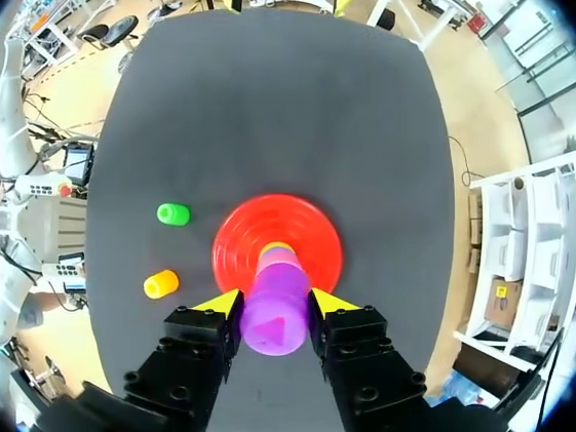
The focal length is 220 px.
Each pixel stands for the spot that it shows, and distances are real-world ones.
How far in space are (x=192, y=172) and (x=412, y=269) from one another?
0.367 metres

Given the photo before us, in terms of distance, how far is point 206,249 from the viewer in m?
0.282

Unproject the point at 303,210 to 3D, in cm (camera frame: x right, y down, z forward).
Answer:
(1.9, -0.7, 27.5)

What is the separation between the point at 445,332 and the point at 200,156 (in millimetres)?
1655

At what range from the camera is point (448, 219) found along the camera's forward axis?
309mm

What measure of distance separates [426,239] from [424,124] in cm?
21.2

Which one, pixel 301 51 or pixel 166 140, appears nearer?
pixel 166 140

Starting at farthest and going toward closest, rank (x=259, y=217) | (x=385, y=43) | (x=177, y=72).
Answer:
1. (x=385, y=43)
2. (x=177, y=72)
3. (x=259, y=217)

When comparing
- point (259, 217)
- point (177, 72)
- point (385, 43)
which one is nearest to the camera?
point (259, 217)

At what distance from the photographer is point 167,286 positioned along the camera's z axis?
246 millimetres

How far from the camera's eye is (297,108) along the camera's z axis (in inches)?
11.98

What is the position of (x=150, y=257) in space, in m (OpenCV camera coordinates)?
(-0.206, 0.062, 0.276)

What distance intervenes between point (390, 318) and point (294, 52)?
1.593 ft

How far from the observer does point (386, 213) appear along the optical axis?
0.991ft

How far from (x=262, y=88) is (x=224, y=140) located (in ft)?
0.351

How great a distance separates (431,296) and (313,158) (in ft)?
1.009

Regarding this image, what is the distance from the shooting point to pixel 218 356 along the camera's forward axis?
0.213 ft

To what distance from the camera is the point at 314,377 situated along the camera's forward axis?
0.914 ft

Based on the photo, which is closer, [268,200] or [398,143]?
[268,200]

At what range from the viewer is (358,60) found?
32.3 centimetres

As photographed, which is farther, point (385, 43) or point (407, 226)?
point (385, 43)

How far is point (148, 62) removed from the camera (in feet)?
0.958

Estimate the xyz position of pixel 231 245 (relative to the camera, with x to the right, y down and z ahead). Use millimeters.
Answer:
(-70, 37, 264)
